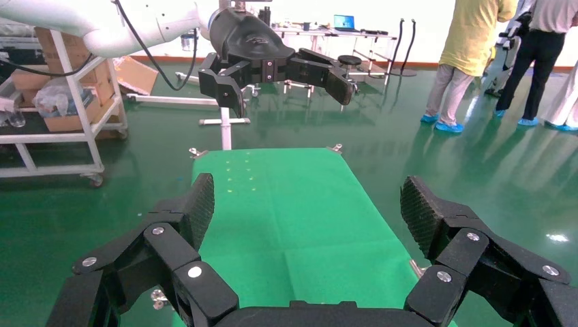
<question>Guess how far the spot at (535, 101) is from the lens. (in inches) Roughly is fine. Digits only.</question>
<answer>117</answer>
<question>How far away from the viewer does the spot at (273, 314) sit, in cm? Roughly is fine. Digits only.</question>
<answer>7</answer>
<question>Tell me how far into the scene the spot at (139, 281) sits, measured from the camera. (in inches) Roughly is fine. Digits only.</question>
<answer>4</answer>
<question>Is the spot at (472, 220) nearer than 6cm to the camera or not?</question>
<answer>nope</answer>
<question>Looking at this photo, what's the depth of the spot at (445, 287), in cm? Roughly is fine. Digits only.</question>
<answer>8</answer>
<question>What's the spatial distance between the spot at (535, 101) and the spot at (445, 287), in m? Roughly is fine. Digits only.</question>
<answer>3.83</answer>
